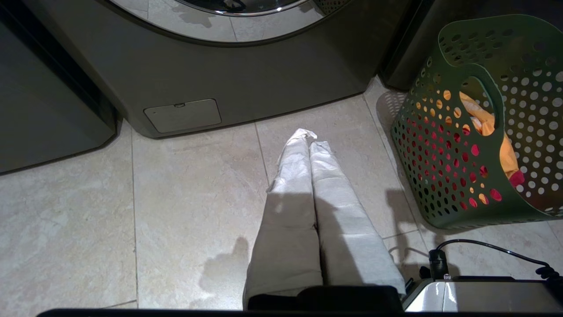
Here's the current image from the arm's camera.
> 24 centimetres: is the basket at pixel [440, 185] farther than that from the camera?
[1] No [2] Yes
[2] Yes
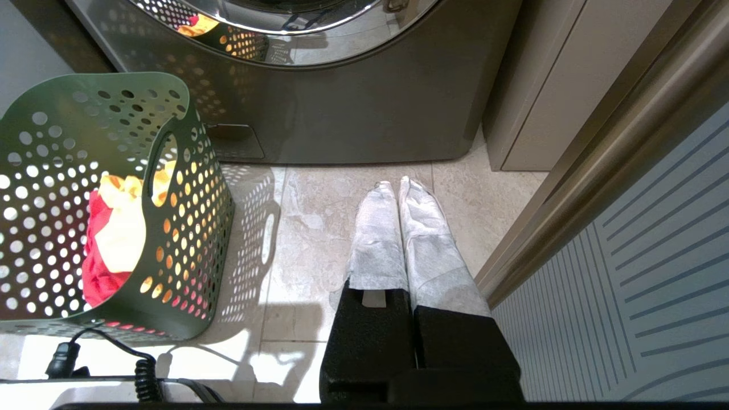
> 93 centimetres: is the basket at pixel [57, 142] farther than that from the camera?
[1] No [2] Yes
[1] No
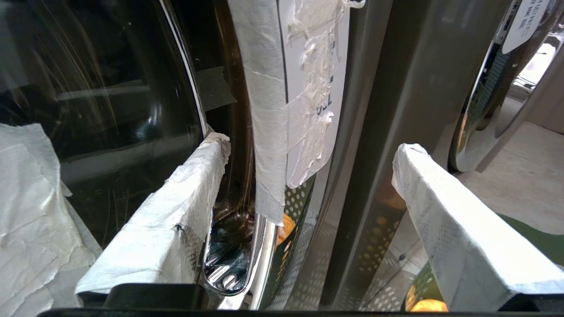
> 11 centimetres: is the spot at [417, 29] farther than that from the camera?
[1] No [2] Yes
[2] Yes
